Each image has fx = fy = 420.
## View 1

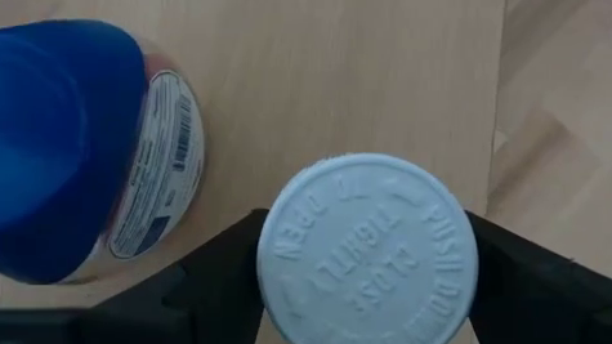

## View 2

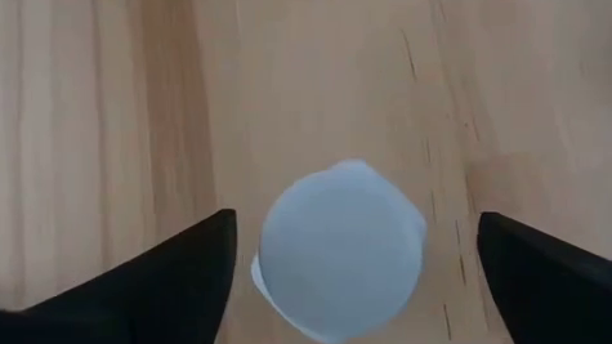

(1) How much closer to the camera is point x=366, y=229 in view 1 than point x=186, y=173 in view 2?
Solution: 10.6 cm
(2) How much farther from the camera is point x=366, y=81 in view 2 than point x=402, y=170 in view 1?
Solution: 10.6 cm
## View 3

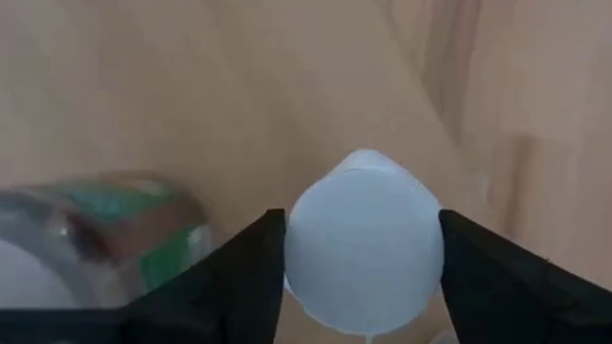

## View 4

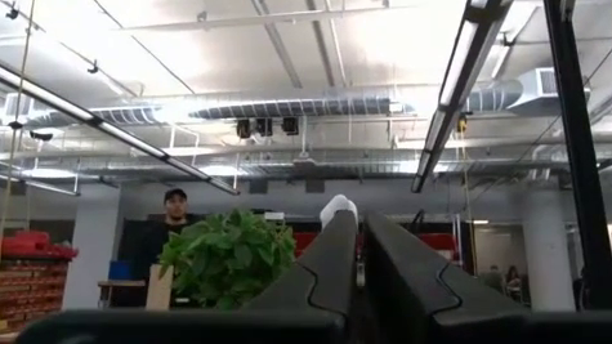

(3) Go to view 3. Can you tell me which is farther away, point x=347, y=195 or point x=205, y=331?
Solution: Point x=347, y=195
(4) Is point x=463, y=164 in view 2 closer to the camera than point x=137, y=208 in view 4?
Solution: Yes
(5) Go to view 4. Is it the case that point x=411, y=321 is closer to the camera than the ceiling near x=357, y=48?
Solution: Yes
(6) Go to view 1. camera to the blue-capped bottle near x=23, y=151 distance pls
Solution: About 8.9 cm
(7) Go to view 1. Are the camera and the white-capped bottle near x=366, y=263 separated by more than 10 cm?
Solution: No
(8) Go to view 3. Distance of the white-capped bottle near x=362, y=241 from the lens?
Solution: About 9.7 cm
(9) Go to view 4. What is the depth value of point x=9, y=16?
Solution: About 253.1 cm
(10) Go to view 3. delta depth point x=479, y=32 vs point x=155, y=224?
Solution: About 8.4 cm
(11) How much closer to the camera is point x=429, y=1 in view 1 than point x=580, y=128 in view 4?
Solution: 49.4 cm
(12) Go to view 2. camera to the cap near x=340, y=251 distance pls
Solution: About 10.5 cm
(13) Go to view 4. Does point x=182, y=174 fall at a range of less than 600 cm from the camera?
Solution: Yes
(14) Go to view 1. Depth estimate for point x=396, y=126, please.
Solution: About 17.5 cm
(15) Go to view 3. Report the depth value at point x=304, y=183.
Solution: About 18.2 cm
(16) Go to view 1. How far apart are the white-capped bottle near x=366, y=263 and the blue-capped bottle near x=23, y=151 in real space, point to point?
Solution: About 7.5 cm
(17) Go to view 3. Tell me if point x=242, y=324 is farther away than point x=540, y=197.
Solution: No
